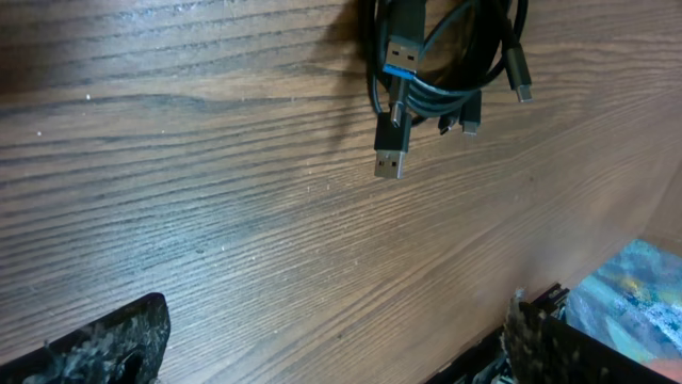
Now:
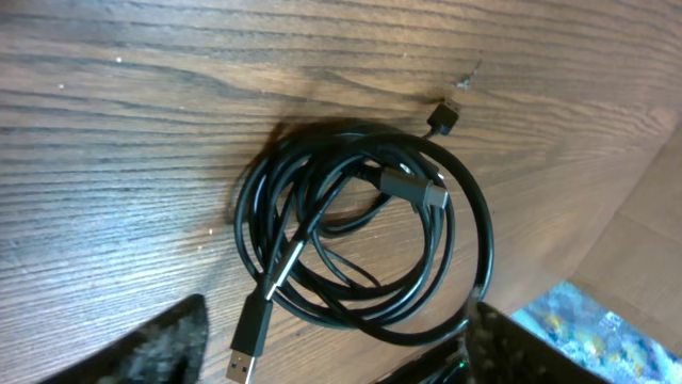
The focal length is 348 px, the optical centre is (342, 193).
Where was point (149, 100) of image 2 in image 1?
[129, 131]
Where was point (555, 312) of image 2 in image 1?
[631, 274]
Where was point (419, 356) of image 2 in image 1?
[479, 342]
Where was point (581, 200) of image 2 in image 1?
[636, 148]
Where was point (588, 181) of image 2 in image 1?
[641, 126]
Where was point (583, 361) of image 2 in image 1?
[674, 324]
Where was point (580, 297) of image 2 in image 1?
[657, 254]
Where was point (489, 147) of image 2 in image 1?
[510, 110]
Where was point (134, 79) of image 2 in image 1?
[109, 113]
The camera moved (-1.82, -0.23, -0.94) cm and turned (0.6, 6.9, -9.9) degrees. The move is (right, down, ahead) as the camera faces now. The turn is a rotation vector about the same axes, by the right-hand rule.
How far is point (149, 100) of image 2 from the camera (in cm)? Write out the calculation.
Match in image 1: (129, 131)
Lens distortion: small
Corrected for the turn = (129, 131) rotated by (-0.6, -6.9, 9.9) degrees = (83, 87)
Shift in x = 83 − 149 = -66 px
Pixels from centre = 83 − 342 = -259 px
Depth = (focal length × move right − pixels from centre × move ahead) ÷ shift = (348 × (-1.82) − (-259) × (-0.94)) ÷ (-66) = (-633.36 − 243.46) ÷ (-66) = -876.82 ÷ (-66) = 13.3 cm
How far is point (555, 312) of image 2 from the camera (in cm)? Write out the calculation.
Match in image 1: (631, 274)
Lens distortion: small
Corrected for the turn = (631, 274) rotated by (-0.6, -6.9, 9.9) degrees = (551, 312)
Shift in x = 551 − 555 = -4 px, too small to triangulate
Depth ≈ 92.9 cm
